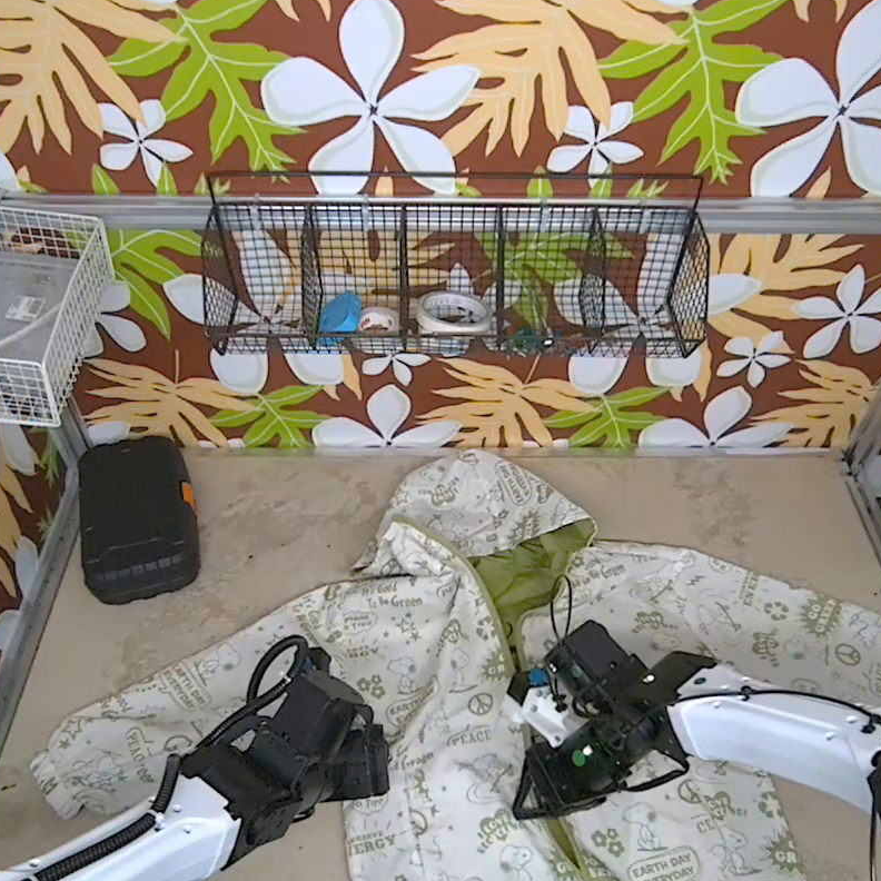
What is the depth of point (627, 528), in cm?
115.6
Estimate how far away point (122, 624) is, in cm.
104.4
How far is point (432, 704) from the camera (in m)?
0.946
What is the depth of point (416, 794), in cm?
89.5
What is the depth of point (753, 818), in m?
0.883
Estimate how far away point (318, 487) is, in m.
1.201
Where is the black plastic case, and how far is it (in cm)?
(136, 496), 110.6 cm
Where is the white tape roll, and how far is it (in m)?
(439, 312), 1.007 m
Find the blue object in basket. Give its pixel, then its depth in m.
(340, 314), 0.952 m
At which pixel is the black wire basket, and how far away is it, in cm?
(469, 265), 101.2 cm
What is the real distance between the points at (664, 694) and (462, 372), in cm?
64.2
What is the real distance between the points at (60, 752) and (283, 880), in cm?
29.0
